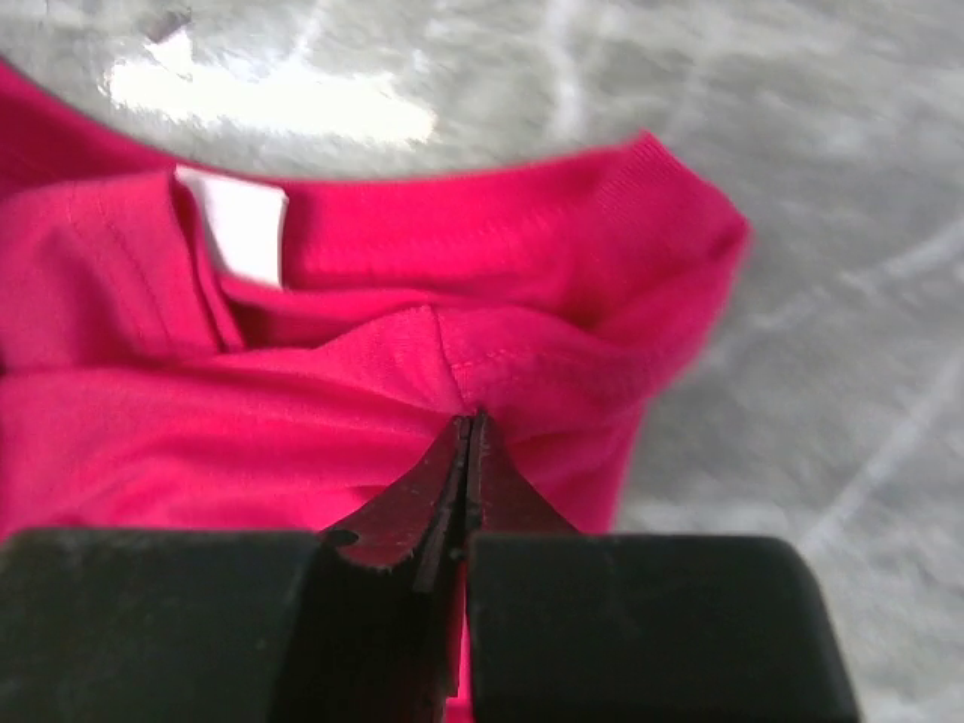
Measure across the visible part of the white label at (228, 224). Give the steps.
Physical size ≈ 2.1 cm
Endpoints: (219, 267), (239, 179)
Apparent size = √((239 - 219)² + (267 - 179)²) = 90 px
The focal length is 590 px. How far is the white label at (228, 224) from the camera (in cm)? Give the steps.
Distance from the camera = focal length · physical size / apparent size = 590 · 2.1 / 90 = 13.8 cm
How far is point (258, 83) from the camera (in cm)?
13.8
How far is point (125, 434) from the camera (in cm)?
14.8
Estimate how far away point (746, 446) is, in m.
0.164
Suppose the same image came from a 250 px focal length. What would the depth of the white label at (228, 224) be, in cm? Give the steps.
Distance from the camera = focal length · physical size / apparent size = 250 · 2.1 / 90 = 5.8 cm
